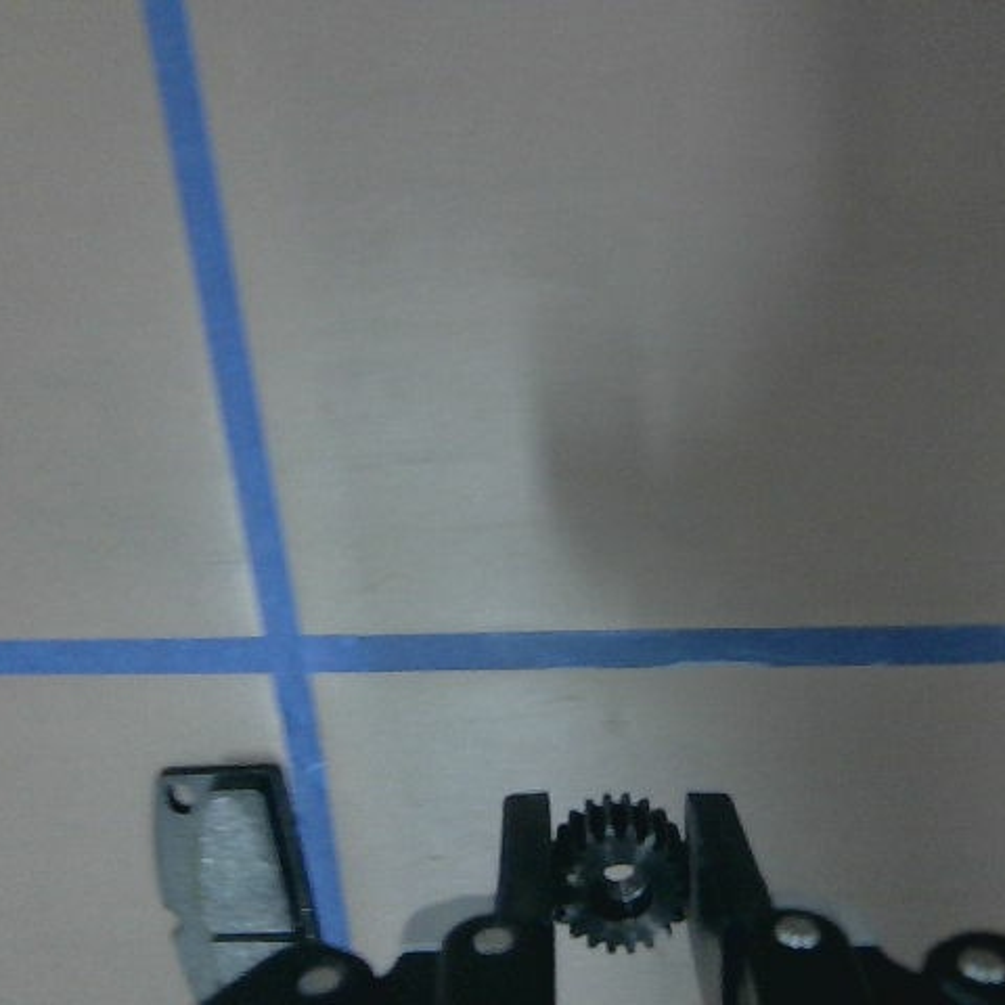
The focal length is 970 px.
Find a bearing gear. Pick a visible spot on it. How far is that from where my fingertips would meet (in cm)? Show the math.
Where the fingertips would meet: pixel (616, 853), depth: about 16.0 cm
Bearing gear: pixel (622, 874), depth: about 15.2 cm
Forward = object depth - fingertip depth = 15.2 - 16.0 = -0.8 cm
Right of the fingertips: about 0.0 cm
Down from the fingertips: about 0.0 cm
Total distance = sqrt(forward^2 + right^2 + down^2) = sqrt((-0.8)^2 + 0.0^2 + 0.0^2) = 0.8 cm
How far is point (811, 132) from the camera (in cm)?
20.0
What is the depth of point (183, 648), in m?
0.24
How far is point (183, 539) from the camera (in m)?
0.24
